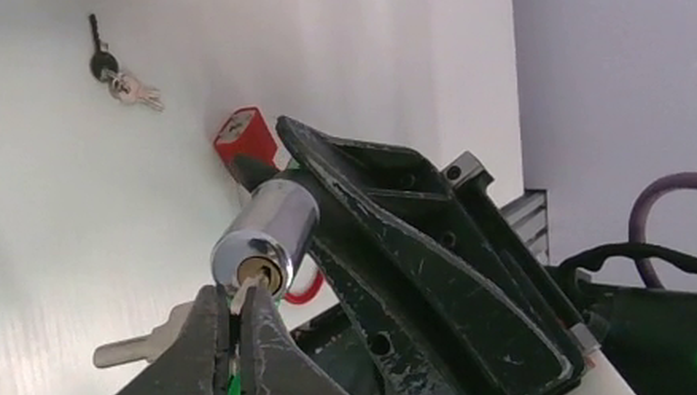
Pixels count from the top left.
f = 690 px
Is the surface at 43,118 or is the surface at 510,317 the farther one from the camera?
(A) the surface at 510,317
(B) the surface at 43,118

B

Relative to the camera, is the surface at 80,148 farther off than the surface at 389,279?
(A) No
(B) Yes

B

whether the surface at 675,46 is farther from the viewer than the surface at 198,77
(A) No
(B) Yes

B

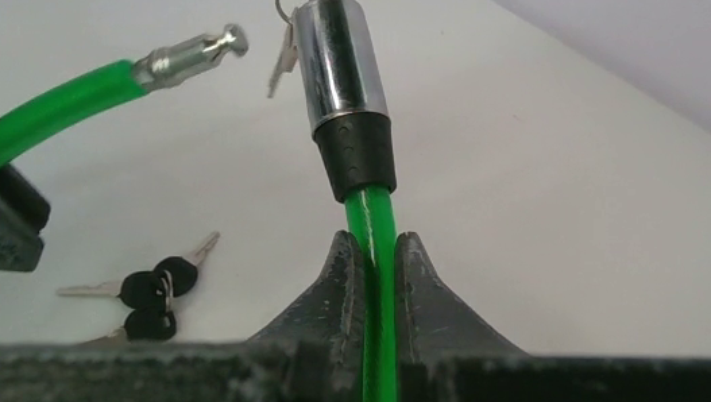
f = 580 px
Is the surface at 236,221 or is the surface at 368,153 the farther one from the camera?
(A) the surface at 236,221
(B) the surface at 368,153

A

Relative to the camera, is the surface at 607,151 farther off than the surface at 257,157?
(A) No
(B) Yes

B

